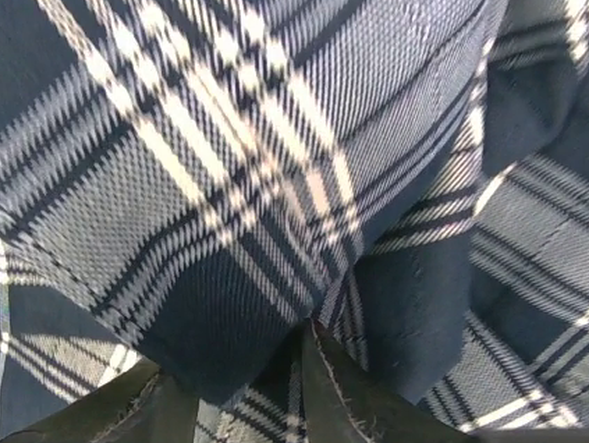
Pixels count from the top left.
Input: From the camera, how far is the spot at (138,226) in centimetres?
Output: The camera is 10.0 cm from the spot at (138,226).
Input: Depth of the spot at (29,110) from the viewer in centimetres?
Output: I'd say 9.1 cm.
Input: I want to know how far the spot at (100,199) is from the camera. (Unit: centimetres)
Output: Its depth is about 9.7 cm.
